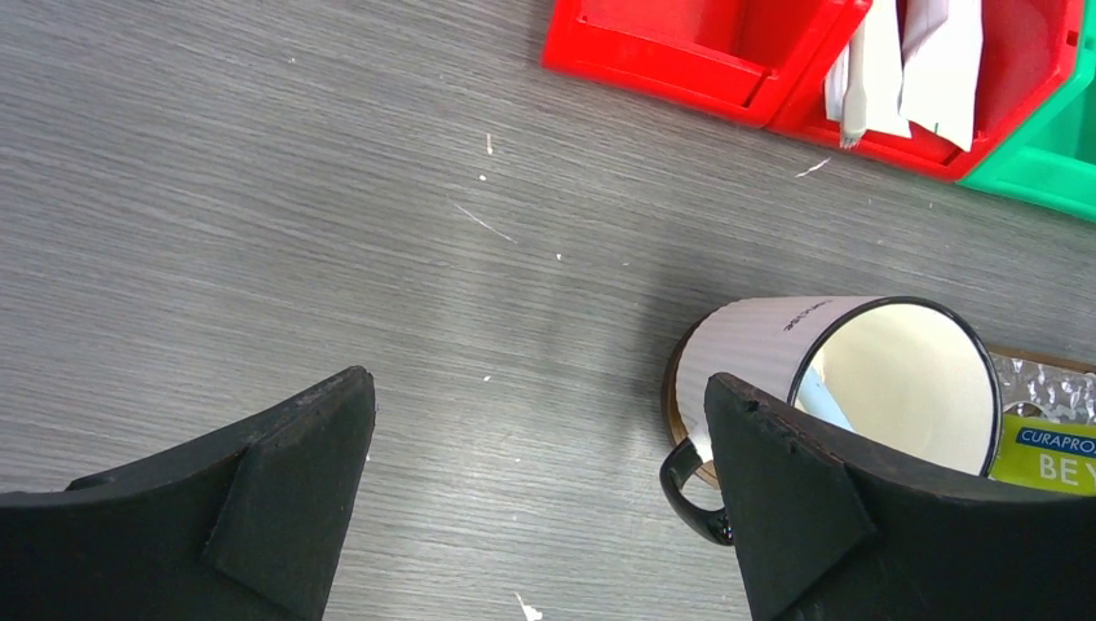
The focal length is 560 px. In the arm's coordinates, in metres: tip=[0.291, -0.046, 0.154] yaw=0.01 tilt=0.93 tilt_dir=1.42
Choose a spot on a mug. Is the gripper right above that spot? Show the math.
Mug: at (892, 356)
Where the gripper would land: (485, 358)
Offset right in the image ≈ 0.156 m
Offset up in the image ≈ 0.003 m
Image right, in the arm's axes = (cos(yaw), sin(yaw)) = (cos(0.01), sin(0.01)) = (1.000, 0.010)
Image up, in the arm's axes = (-sin(yaw), cos(yaw)) = (-0.010, 1.000)
Move = offset right * image right + offset up * image up = 0.156 * (1.000, 0.010) + 0.003 * (-0.010, 1.000) = (0.156, 0.005) m
Goal = tip + move = (0.291, -0.046) + (0.156, 0.005) = (0.447, -0.041) m
Distance to move = sqrt(0.156^2 + 0.005^2) = 0.156 m
Lined up (within 0.02 m)? 0.156 >= 0.02, so no
